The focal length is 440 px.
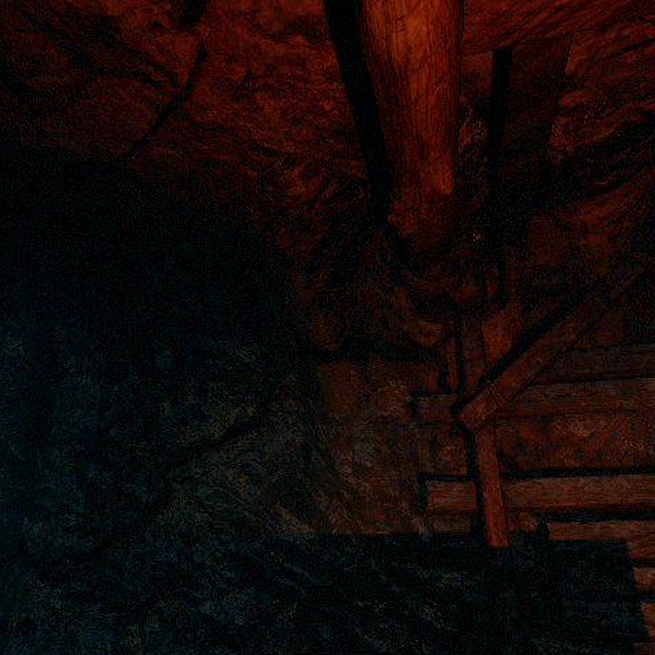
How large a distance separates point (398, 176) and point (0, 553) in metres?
5.10

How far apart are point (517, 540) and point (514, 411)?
1.05 metres

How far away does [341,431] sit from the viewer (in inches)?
156

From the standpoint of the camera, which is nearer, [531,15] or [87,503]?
[531,15]

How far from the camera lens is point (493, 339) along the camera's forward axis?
3546 millimetres

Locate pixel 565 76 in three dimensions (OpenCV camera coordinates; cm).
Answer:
(139, -144, 266)

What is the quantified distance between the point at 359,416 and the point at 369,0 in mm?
2998

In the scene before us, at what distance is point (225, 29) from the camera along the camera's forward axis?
8.41 feet

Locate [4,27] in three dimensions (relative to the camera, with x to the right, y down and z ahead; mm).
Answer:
(-1688, -1562, 2612)

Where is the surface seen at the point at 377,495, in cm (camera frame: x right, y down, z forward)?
(44, 147, 372)

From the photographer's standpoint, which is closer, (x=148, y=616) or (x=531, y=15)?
(x=531, y=15)

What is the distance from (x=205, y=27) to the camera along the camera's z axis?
2555 millimetres

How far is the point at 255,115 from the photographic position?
2956 mm

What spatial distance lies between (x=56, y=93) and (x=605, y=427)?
4476 millimetres

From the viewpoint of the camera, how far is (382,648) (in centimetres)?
340

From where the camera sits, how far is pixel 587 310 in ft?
10.5

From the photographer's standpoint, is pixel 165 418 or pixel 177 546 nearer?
pixel 177 546

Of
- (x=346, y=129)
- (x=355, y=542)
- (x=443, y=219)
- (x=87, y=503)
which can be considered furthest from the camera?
(x=87, y=503)

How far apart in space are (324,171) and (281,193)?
13.8 inches

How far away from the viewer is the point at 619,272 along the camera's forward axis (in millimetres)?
3255

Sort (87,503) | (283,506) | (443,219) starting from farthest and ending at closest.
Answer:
1. (87,503)
2. (283,506)
3. (443,219)

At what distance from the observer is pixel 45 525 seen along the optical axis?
4.33m

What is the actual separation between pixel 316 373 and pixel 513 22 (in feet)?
9.49
